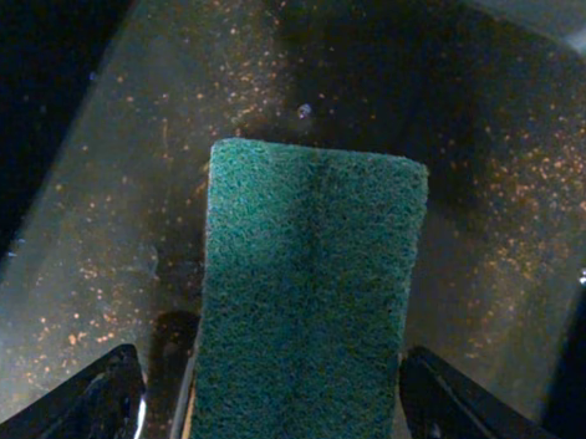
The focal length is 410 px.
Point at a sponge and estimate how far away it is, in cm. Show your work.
Position in the image: (307, 274)
Opposite edges: (203, 292), (406, 307)
Size in pixels = √((406 − 203)² + (307 − 292)²) = 204 px
Physical size ≈ 4.8 cm
Depth = focal length × physical size / size in pixels = 410 × 4.8 / 204 = 9.6 cm
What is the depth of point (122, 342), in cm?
12.1
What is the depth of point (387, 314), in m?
0.095
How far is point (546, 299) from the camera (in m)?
0.129
